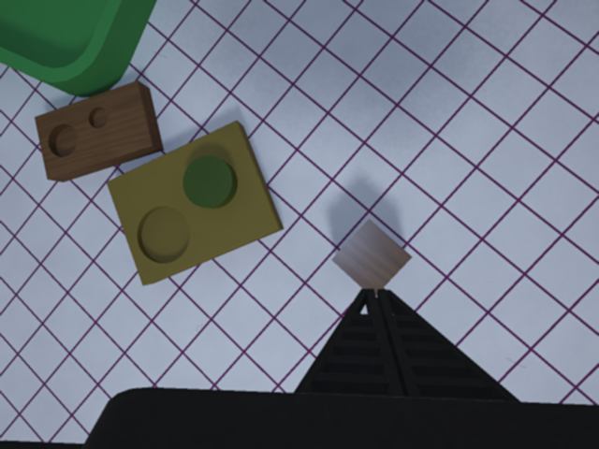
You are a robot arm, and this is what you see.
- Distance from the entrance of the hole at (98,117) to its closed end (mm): 4
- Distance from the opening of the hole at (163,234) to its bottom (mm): 4
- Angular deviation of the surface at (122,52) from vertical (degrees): 0
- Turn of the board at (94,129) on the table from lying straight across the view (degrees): 14
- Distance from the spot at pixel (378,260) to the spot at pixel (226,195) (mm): 79
